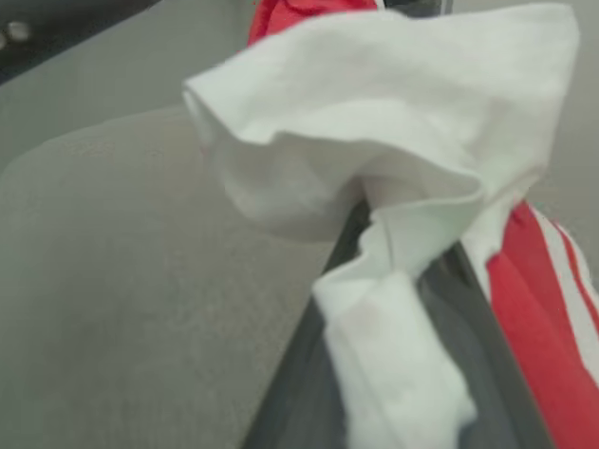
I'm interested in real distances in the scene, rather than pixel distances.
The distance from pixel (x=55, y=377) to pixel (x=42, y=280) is 7.5 centimetres.
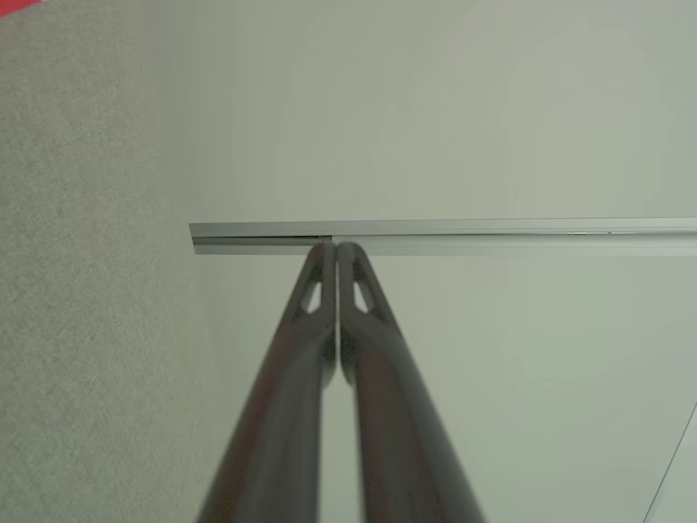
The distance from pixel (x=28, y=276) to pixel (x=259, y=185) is 44.4 centimetres.
